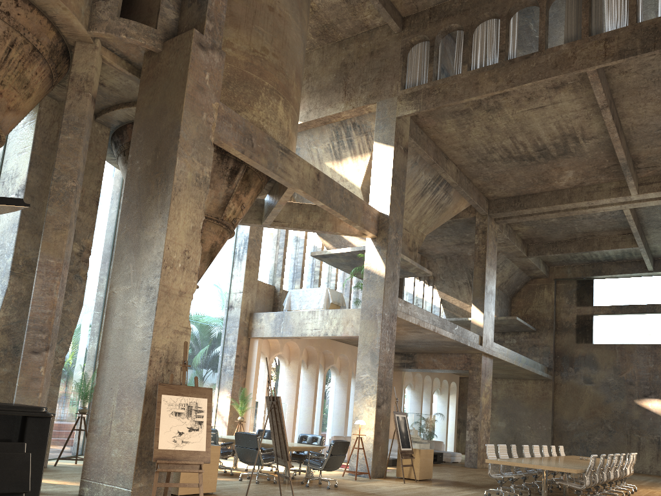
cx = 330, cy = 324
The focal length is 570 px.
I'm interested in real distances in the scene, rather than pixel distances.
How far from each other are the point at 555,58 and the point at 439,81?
2.66 m

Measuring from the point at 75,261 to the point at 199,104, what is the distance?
4030mm

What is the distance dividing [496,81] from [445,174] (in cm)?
457

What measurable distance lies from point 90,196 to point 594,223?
1832cm

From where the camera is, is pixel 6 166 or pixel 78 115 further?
pixel 6 166

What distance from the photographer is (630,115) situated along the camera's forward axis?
14.3 m

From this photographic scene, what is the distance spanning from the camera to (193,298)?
2310 inches

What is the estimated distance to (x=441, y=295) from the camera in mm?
27079

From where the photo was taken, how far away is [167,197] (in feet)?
24.8

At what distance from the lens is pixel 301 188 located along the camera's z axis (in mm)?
11314

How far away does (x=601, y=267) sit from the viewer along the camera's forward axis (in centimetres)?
2636

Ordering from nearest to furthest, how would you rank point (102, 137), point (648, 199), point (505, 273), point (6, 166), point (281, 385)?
point (6, 166), point (102, 137), point (648, 199), point (505, 273), point (281, 385)

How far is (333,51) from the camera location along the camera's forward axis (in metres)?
15.8

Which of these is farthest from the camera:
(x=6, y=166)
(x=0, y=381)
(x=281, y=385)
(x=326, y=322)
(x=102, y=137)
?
(x=281, y=385)

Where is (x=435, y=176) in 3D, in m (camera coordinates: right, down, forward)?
(3.33, -4.70, 18.02)

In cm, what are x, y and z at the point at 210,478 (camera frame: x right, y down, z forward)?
(-180, 230, 851)

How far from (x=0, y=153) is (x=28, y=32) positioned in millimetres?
31593

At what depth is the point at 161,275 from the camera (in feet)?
24.2

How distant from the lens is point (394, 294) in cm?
1388

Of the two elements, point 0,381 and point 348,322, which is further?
point 348,322

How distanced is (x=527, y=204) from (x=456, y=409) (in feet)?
39.3

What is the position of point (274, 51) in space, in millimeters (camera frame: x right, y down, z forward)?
(-1069, -5232, 10860)

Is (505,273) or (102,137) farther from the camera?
(505,273)
